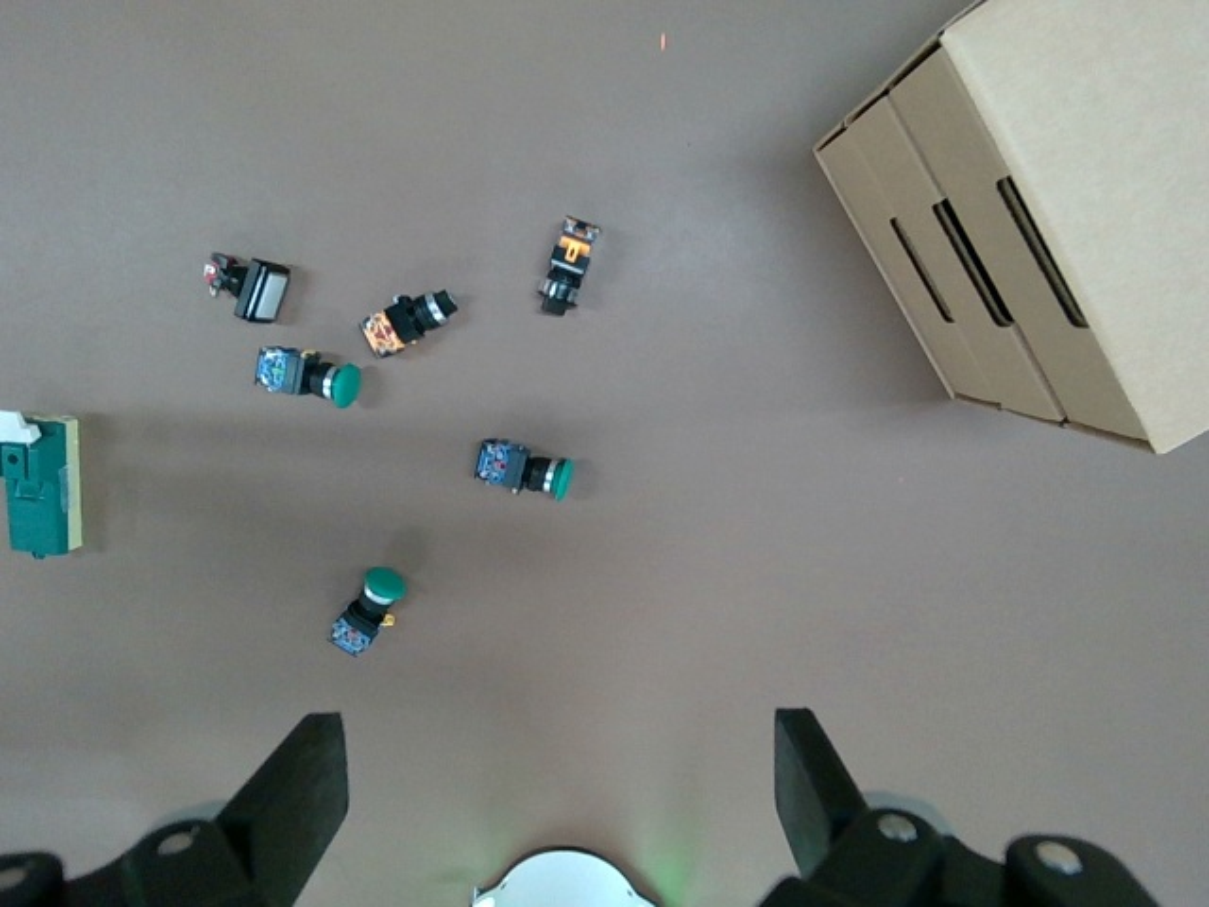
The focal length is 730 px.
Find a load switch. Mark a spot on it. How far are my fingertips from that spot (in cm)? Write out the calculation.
Where the fingertips would meet: pixel (560, 722), depth: about 16.4 cm
Load switch: pixel (36, 488), depth: about 62.2 cm
Forward = object depth - fingertip depth = 62.2 - 16.4 = 45.8 cm
Right of the fingertips: about -48.1 cm
Down from the fingertips: about -3.2 cm
Total distance = sqrt(forward^2 + right^2 + down^2) = sqrt(45.8^2 + (-48.1)^2 + (-3.2)^2) = 66.5 cm
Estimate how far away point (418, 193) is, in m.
0.603
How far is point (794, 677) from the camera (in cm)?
67.8
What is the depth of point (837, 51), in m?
0.573
